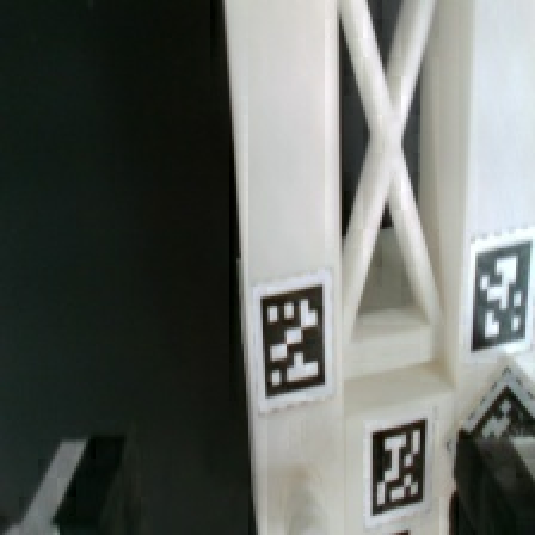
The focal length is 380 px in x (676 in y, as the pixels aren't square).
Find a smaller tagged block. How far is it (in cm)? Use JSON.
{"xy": [292, 318], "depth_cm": 12.4}
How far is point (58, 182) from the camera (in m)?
0.191
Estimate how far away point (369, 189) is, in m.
0.128
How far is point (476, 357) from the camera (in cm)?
13.3
